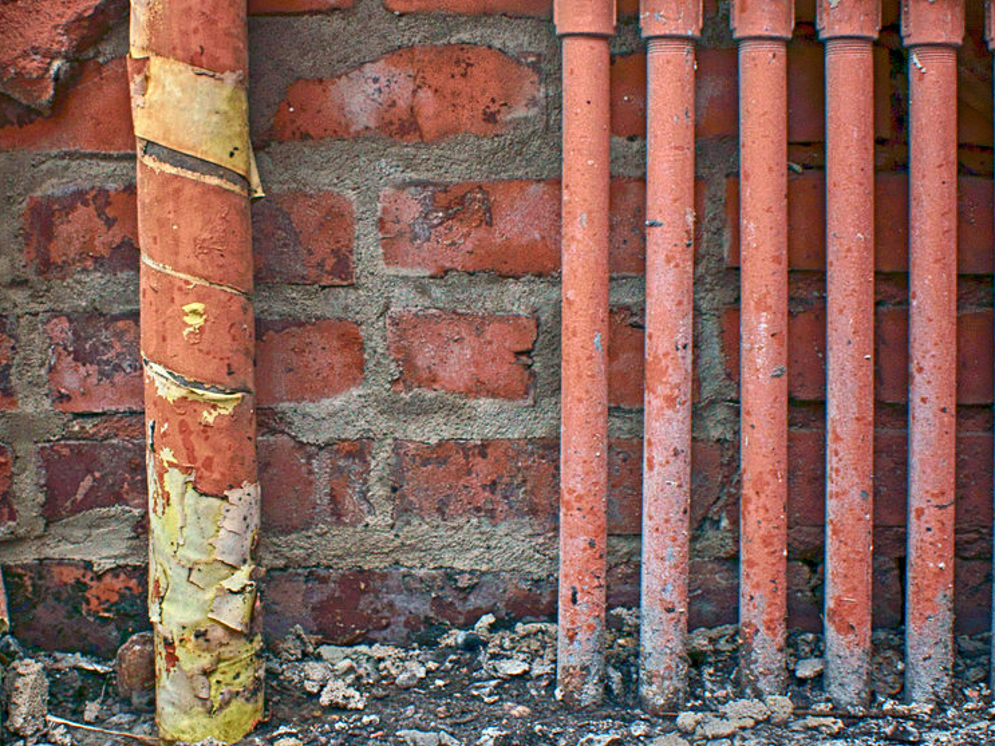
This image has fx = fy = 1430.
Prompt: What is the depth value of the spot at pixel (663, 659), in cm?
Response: It's about 91.0 centimetres away.

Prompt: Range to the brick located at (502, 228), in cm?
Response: About 96.4 centimetres from the camera.

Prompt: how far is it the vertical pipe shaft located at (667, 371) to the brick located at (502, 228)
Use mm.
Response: The distance is about 157 millimetres.

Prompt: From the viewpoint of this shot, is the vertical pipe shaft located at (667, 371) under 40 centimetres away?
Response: no

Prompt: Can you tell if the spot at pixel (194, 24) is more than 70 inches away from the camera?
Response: no

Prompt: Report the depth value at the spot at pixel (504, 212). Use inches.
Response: About 37.9 inches from the camera.

